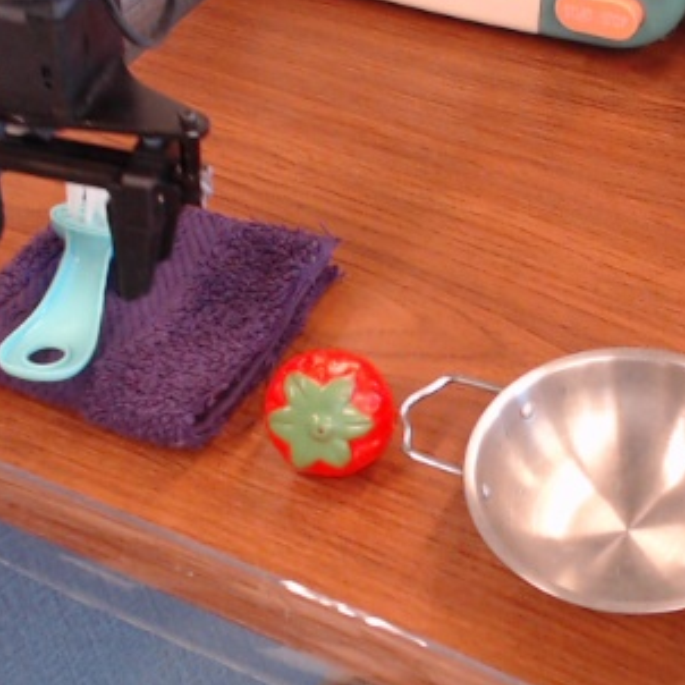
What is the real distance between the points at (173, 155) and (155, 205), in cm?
1.8
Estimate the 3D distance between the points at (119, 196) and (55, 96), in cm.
3.5
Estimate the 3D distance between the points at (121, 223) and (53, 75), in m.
0.050
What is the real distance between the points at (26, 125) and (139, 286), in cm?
6.3
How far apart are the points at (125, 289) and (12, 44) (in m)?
0.088
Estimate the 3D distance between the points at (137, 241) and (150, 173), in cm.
2.5
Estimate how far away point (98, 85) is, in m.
0.423
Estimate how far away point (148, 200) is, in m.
0.419
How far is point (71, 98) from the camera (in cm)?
40.4
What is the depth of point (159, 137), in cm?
41.2
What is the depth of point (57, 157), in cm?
42.5
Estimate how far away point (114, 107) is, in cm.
41.5
